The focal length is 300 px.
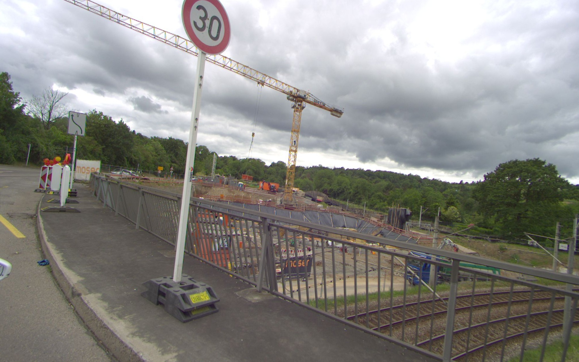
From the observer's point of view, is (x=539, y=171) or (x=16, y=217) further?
(x=539, y=171)

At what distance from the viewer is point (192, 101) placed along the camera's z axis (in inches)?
123

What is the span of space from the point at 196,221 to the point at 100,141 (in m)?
70.4

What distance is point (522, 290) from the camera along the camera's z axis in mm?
26876

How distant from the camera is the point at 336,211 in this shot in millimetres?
79058

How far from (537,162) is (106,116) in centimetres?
9708

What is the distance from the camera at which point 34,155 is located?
42.1m

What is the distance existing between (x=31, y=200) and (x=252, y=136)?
59.5 meters

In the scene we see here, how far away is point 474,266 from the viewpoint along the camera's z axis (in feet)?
105

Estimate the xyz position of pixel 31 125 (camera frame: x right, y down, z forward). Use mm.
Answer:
(-37439, -8772, 42937)

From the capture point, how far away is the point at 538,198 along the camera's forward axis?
226 ft

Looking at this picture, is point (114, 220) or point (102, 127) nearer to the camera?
point (114, 220)

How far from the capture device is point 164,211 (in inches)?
238

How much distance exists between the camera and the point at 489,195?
71.6 meters

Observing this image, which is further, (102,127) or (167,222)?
(102,127)

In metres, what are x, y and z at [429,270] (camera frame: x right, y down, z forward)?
(13.79, 7.78, 29.56)

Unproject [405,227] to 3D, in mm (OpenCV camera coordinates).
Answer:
(24055, 7724, 62687)

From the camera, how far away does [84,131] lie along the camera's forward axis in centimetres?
1232

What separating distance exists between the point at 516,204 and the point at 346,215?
38802mm

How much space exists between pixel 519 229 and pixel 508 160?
54.5 feet

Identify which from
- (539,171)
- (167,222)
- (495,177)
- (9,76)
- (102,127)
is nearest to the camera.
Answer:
(167,222)

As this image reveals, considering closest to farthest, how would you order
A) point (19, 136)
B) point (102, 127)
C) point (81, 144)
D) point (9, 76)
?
point (19, 136) < point (9, 76) < point (81, 144) < point (102, 127)

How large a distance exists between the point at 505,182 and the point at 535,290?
56298mm
